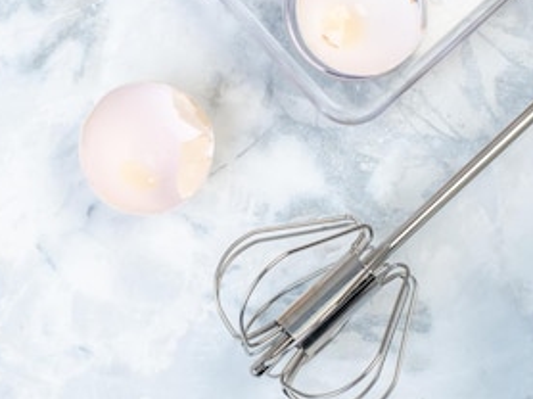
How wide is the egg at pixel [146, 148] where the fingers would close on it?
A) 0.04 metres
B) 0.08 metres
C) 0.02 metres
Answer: A
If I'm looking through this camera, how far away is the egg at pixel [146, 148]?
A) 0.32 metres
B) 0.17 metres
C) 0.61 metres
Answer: C
